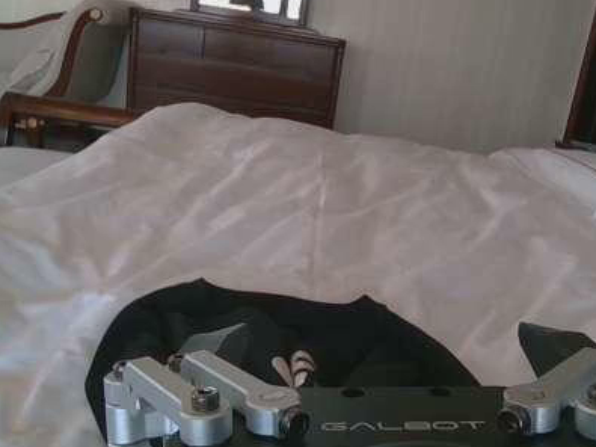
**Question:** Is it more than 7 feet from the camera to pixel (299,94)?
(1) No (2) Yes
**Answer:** (2)

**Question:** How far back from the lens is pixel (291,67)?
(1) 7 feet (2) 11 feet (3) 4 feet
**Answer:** (2)

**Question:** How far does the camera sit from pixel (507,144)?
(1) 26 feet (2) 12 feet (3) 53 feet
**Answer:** (2)

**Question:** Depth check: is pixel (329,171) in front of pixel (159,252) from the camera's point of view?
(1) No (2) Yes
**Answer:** (1)

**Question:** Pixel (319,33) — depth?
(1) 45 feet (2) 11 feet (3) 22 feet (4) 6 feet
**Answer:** (2)

